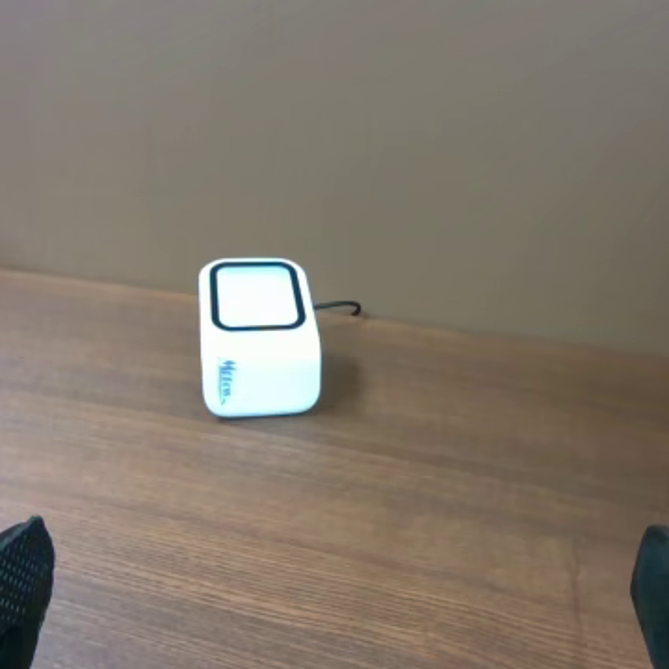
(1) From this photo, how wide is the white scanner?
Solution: 87 millimeters
